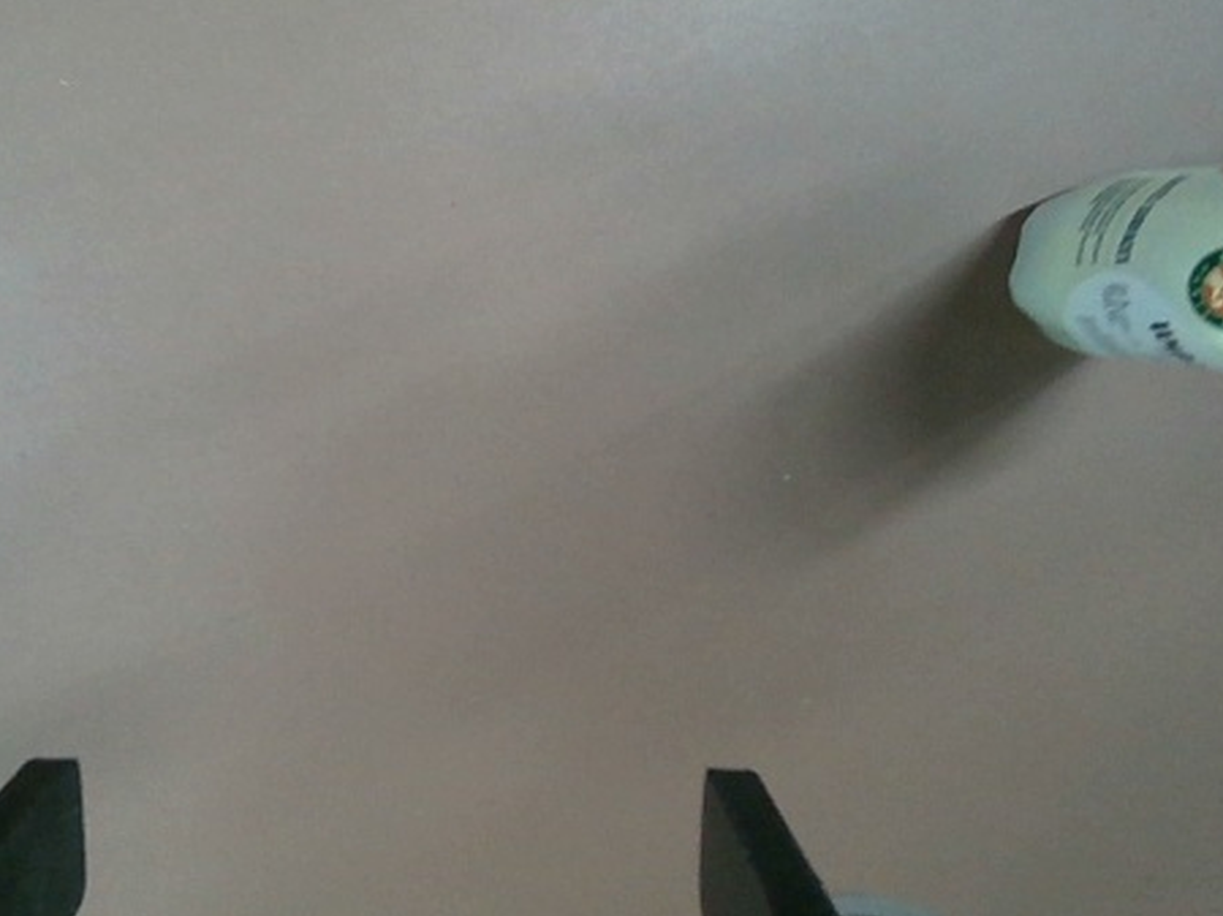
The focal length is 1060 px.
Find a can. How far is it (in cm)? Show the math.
Location: (1183, 275)
Edges: (1164, 169), (1164, 362)
Apparent size = 362 − 169 = 193 px
True size ≈ 7.1 cm
Depth = focal length × true size ÷ apparent size = 1060 × 7.1 ÷ 193 = 39.0 cm
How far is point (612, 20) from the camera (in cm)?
41.5
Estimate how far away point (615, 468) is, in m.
0.448
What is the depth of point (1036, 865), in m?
0.512
